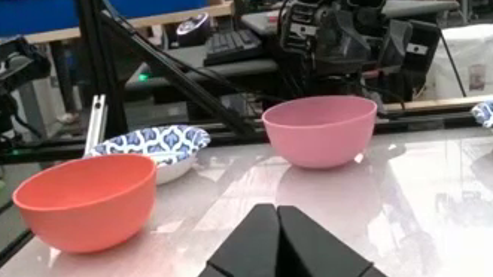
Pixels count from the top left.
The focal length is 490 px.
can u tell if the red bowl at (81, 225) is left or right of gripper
Left, judging by the image.
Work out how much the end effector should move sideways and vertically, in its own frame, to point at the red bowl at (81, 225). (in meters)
Shift 0.153 meters left and 0.184 meters down.
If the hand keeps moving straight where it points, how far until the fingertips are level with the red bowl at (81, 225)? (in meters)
Around 0.323 meters forward.
